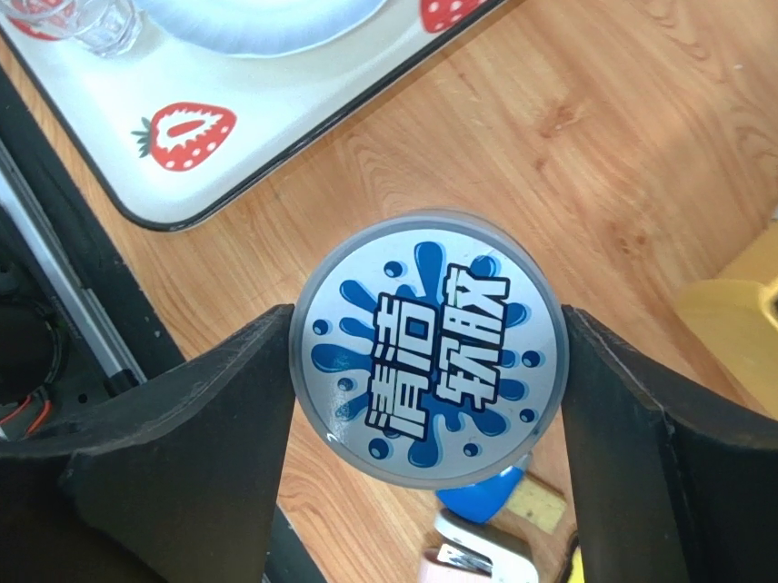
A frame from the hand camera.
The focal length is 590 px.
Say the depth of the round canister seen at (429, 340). 5.2 in
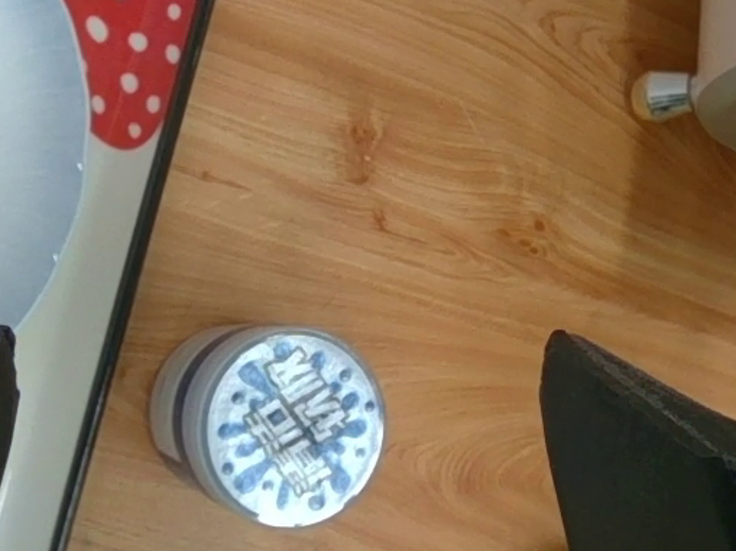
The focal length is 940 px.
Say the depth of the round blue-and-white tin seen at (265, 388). 11.6 in
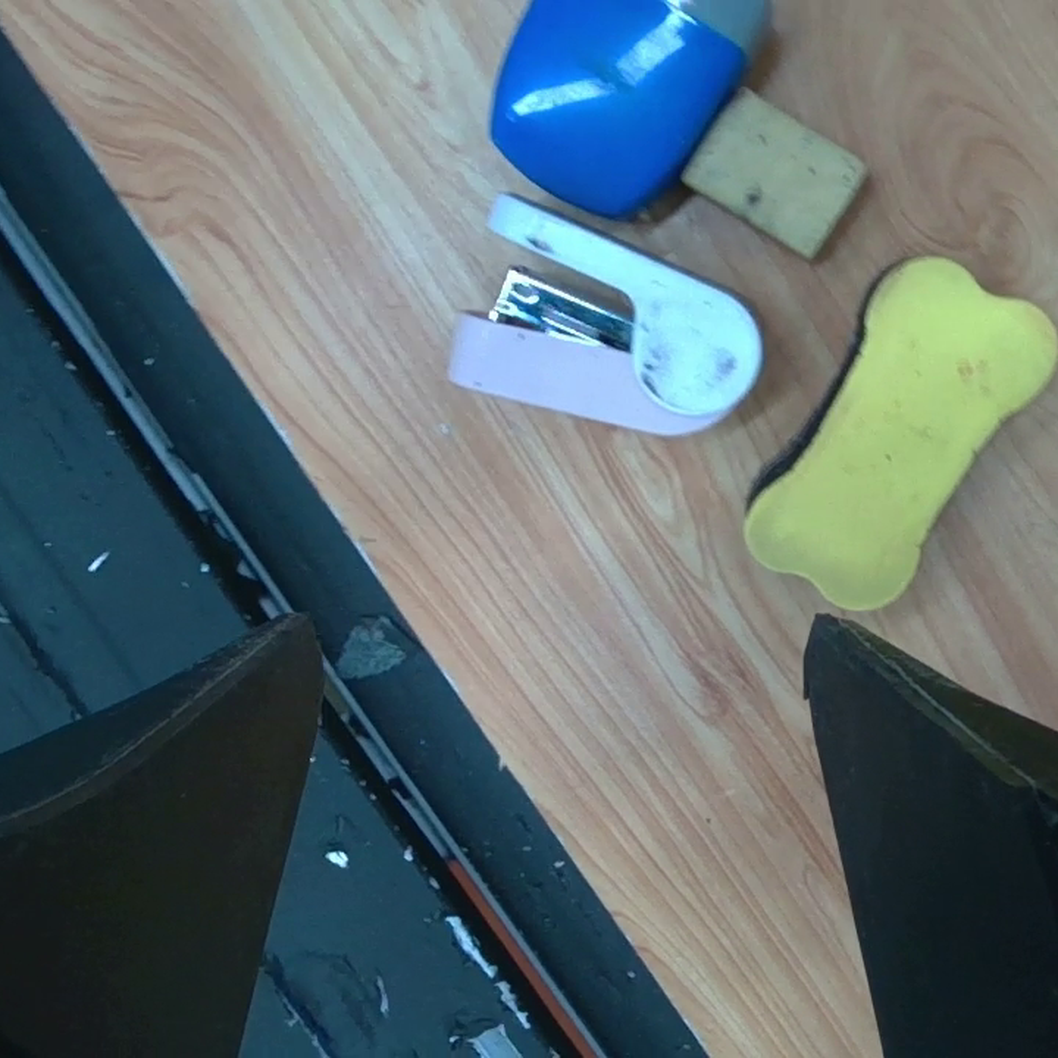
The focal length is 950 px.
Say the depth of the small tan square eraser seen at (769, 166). 7.6 in
